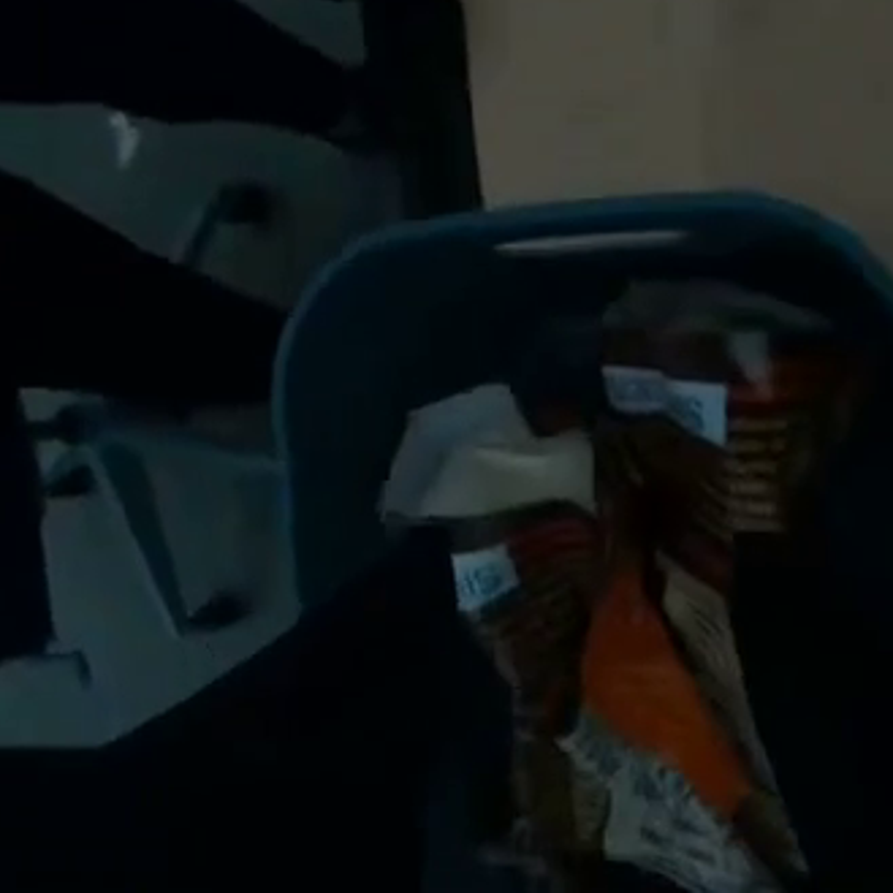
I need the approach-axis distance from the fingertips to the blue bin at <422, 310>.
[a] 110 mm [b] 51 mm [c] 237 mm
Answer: b
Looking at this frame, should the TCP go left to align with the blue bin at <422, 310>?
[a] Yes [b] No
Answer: a
